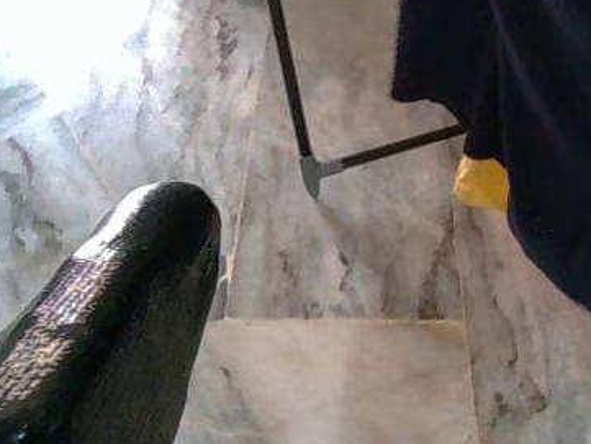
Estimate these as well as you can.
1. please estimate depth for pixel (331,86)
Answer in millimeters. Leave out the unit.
1114
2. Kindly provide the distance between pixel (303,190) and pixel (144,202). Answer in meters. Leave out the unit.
0.899
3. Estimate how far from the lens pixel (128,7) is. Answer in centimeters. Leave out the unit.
125.8
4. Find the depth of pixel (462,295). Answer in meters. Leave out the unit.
0.874
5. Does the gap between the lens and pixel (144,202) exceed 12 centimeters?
No
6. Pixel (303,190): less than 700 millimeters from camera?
No
